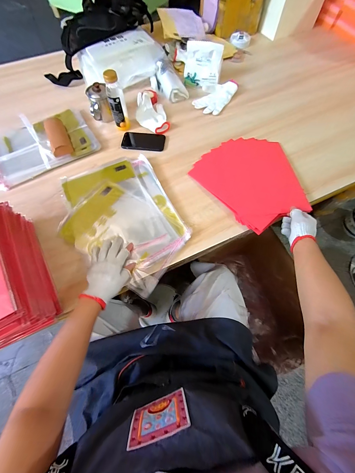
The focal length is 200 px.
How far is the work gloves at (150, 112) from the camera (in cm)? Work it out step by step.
Opposite edges: (144, 90), (162, 134)
Actual size ≈ 17.8 cm
Size in pixels = √((162 - 144)² + (134 - 90)²) = 48 px
Depth = focal length · actual size / size in pixels = 200 · 17.8 / 48 = 74.2 cm
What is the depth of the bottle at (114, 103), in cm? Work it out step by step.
Opposite edges: (109, 69), (123, 130)
Actual size ≈ 21.0 cm
Size in pixels = √((123 - 109)² + (130 - 69)²) = 63 px
Depth = focal length · actual size / size in pixels = 200 · 21.0 / 63 = 66.7 cm
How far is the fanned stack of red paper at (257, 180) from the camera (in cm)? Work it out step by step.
Opposite edges: (224, 142), (266, 228)
Actual size ≈ 30.5 cm
Size in pixels = √((266 - 224)² + (228 - 142)²) = 96 px
Depth = focal length · actual size / size in pixels = 200 · 30.5 / 96 = 63.5 cm
